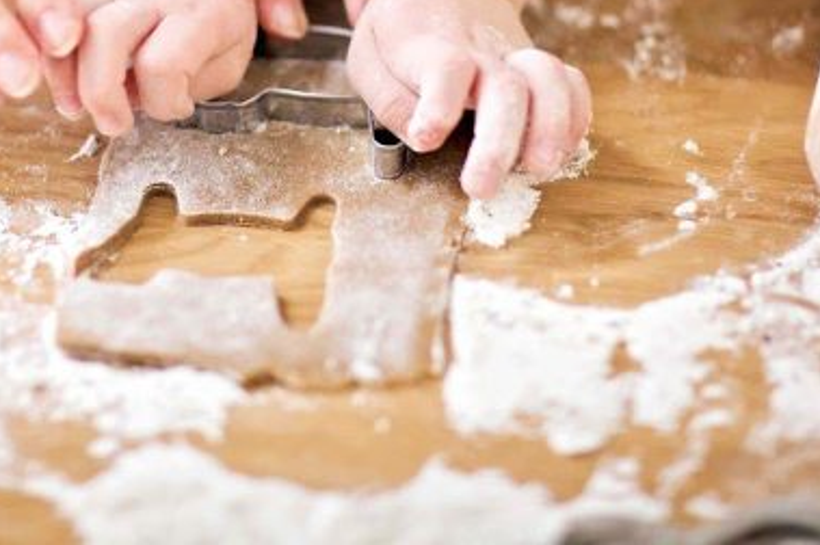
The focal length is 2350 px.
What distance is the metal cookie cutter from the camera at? ~85.3cm
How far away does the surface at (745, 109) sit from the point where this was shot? ~87.6cm
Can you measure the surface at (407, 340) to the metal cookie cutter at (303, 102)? ~12.1cm
